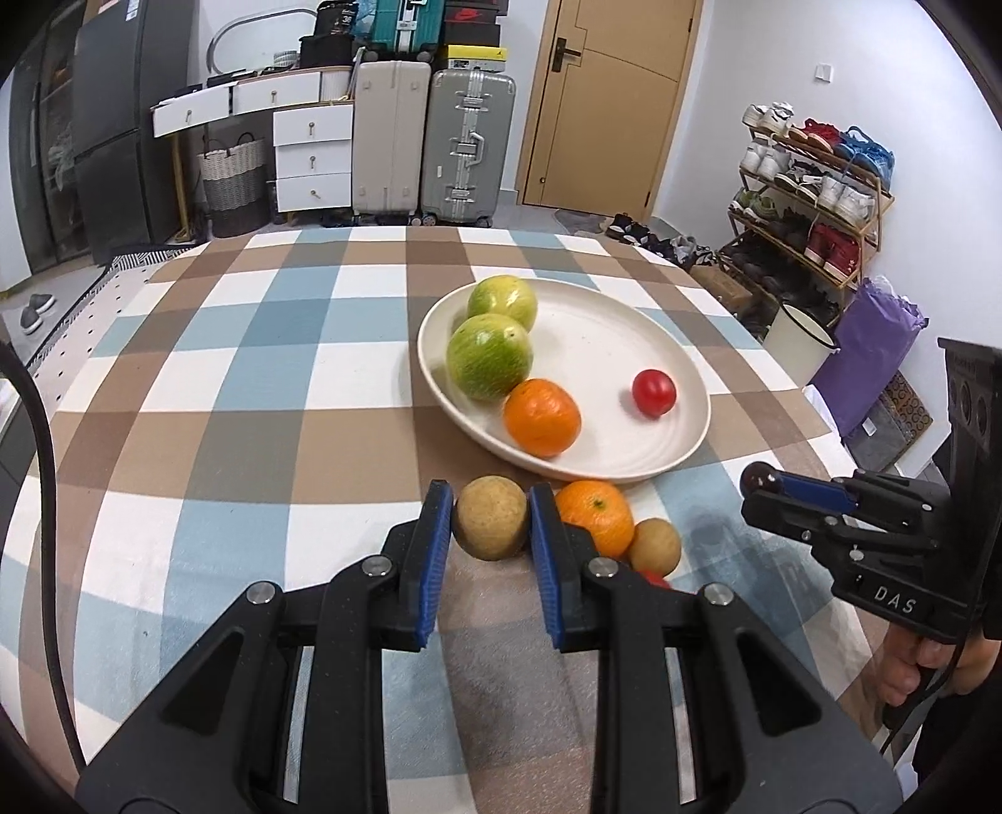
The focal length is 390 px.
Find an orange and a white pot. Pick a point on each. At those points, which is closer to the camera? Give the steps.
Orange: at (540, 414), depth: about 18.5 cm
White pot: at (798, 343), depth: about 88.2 cm
Depths: 18.5 < 88.2
Closer to the camera: orange
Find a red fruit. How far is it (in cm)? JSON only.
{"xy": [655, 394], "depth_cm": 22.9}
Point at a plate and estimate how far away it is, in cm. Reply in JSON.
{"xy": [593, 343], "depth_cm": 29.7}
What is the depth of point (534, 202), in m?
2.022
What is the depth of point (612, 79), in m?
1.503
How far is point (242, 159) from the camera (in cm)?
114.5
